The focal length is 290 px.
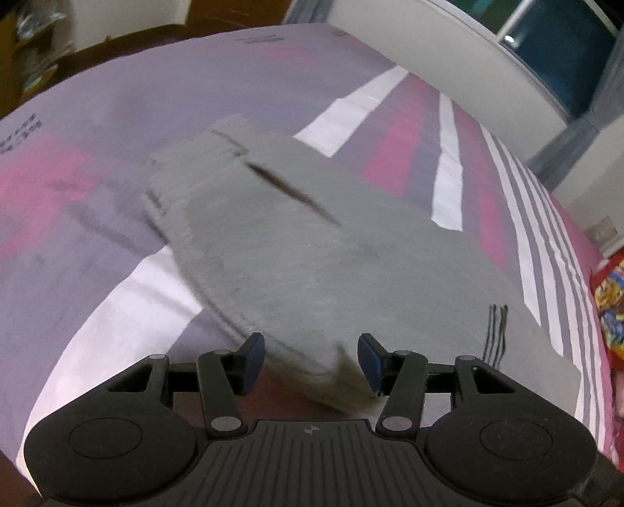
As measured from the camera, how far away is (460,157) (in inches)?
20.68

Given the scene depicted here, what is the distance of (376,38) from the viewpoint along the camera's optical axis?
123.7 cm

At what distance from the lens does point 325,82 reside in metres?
0.481

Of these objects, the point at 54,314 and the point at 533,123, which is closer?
the point at 54,314

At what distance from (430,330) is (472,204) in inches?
12.42

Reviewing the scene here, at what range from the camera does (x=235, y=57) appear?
434 millimetres

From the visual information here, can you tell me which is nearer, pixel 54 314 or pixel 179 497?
pixel 179 497

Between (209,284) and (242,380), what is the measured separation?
104 millimetres

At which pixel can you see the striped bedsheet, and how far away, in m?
(448,171), 0.451 m

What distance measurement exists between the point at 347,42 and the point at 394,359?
3.670 feet

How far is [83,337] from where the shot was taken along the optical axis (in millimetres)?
145

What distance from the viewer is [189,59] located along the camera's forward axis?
15.02 inches

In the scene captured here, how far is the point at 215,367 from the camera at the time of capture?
0.086m

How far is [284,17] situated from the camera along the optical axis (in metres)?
1.267

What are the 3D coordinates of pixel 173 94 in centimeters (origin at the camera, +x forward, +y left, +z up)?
(31.1, 16.9, 22.3)

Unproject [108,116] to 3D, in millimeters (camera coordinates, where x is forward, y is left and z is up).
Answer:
(255, 227, 172)

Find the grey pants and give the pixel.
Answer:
(296, 241)

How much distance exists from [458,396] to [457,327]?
187 millimetres

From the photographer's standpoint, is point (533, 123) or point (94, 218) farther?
point (533, 123)
